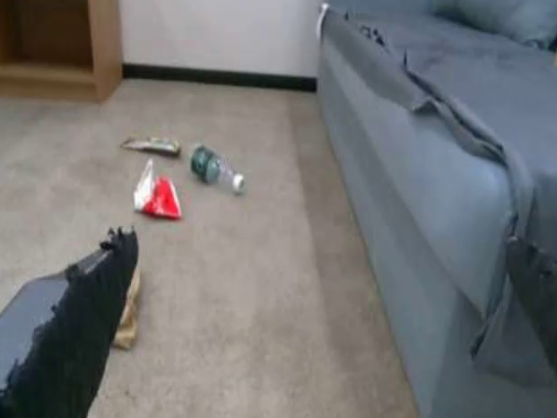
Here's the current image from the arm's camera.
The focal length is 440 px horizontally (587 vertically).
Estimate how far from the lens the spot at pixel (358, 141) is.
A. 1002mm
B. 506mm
A. 1002mm
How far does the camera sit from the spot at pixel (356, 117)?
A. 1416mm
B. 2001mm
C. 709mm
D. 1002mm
D. 1002mm
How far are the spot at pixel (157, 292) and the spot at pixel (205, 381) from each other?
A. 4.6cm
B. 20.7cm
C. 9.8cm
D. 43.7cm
B. 20.7cm
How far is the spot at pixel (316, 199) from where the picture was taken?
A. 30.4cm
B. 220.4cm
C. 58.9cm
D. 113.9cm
D. 113.9cm
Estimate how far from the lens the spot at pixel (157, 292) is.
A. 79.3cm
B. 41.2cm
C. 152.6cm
A. 79.3cm
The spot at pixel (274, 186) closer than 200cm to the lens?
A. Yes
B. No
A. Yes
